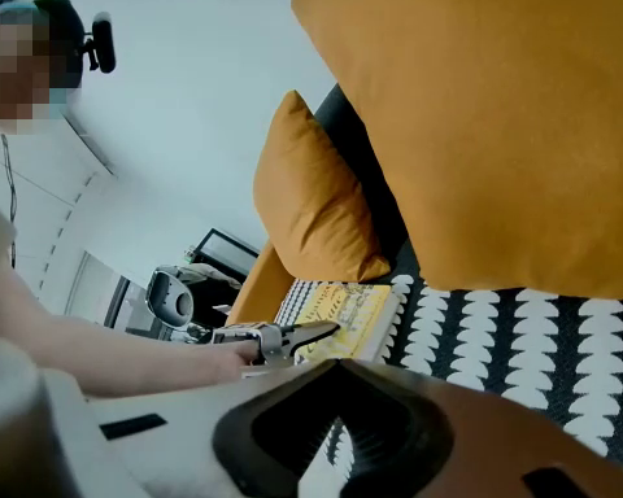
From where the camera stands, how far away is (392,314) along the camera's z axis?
0.839 feet

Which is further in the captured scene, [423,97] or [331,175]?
[331,175]

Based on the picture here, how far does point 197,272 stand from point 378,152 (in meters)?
1.437

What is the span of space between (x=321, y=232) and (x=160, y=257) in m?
2.240

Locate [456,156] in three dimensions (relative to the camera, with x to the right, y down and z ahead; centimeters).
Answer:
(9.9, -6.8, 10.9)

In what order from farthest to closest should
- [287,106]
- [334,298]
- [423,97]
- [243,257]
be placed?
1. [243,257]
2. [334,298]
3. [287,106]
4. [423,97]

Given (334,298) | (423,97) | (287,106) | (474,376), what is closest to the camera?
(423,97)

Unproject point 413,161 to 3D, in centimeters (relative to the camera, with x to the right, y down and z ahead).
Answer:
(8.5, -7.6, 14.6)

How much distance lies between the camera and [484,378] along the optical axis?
0.119 meters

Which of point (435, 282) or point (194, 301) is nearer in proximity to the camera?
point (435, 282)

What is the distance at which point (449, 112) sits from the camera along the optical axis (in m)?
0.097

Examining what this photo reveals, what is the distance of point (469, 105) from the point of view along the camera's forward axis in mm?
82

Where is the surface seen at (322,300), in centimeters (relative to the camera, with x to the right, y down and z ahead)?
(2.2, 10.8, 40.3)

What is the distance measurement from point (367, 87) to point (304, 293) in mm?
545

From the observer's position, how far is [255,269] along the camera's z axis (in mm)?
792

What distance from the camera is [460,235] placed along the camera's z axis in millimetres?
140

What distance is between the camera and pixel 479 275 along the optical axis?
0.147 meters

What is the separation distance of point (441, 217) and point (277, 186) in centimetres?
30.9

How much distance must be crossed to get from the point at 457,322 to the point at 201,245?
6.874 ft

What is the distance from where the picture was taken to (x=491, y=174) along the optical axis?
93mm

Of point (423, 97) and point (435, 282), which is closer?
point (423, 97)

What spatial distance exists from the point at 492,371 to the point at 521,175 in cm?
17.2

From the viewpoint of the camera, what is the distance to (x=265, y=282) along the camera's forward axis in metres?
0.775
